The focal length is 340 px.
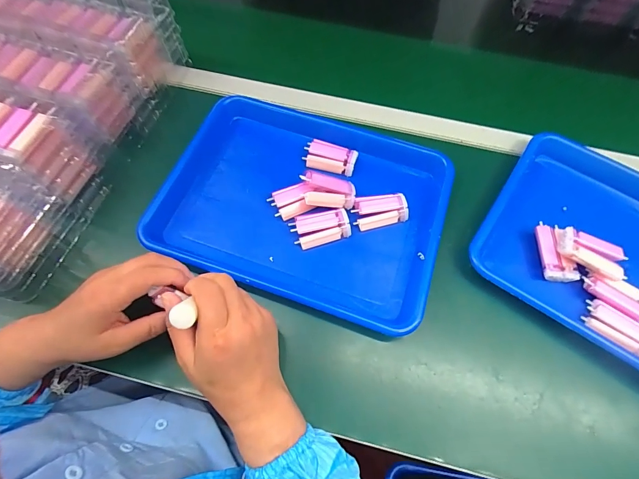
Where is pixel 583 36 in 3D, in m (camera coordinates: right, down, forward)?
(0.514, -0.395, 0.665)

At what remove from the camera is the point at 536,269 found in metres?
0.400

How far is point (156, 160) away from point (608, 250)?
578mm

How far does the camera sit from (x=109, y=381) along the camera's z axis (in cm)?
41.1

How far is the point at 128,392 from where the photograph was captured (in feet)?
1.364

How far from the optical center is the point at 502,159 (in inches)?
18.96

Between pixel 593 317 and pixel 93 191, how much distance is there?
60.6cm

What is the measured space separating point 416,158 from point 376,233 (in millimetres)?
119

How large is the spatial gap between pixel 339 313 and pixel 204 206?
0.709 ft

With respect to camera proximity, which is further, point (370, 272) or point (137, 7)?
point (137, 7)

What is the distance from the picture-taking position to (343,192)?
16.50 inches

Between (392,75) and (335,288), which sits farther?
(392,75)

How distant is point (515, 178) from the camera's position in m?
0.441

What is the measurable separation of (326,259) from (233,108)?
25.6 centimetres

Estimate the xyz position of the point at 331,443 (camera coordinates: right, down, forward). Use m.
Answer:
(0.011, 0.184, 0.309)

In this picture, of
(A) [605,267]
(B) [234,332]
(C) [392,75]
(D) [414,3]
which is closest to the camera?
(B) [234,332]

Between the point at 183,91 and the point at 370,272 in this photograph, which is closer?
the point at 370,272

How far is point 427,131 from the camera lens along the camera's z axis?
498mm

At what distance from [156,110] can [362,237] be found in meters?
0.360

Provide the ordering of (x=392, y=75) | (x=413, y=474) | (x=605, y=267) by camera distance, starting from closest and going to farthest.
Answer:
(x=605, y=267) → (x=413, y=474) → (x=392, y=75)

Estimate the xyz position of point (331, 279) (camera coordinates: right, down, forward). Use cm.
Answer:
(1.4, 4.7, 39.9)

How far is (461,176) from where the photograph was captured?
0.474 metres

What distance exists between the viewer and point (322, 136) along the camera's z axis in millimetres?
482
